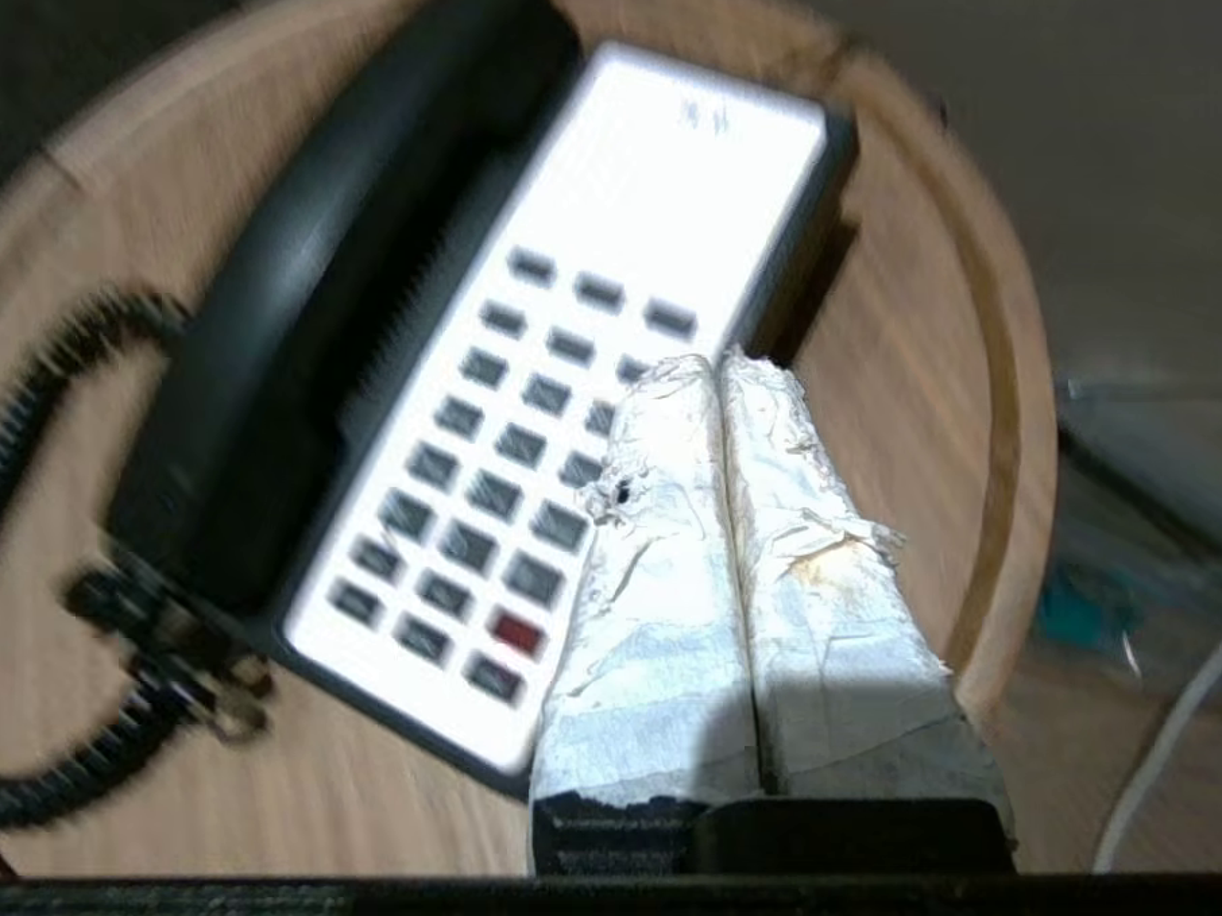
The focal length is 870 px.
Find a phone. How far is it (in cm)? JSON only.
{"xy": [544, 219], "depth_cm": 25.1}
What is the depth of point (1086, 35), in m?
0.42
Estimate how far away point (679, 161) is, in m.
0.25
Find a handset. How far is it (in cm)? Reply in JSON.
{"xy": [238, 448], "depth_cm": 21.5}
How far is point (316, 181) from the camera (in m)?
0.22
